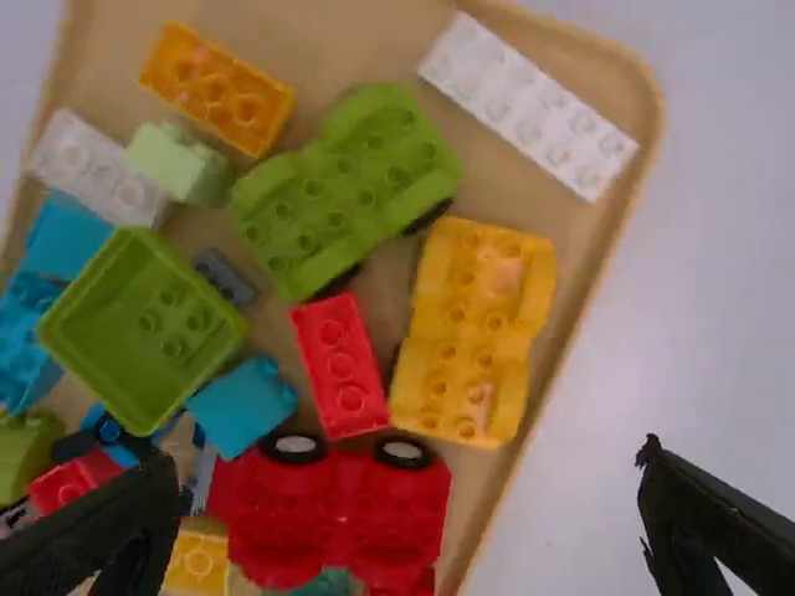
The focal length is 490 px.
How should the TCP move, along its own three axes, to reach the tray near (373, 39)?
left by 0.6 inches, up by 3.3 inches, forward by 7.1 inches
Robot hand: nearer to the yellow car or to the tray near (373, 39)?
yellow car
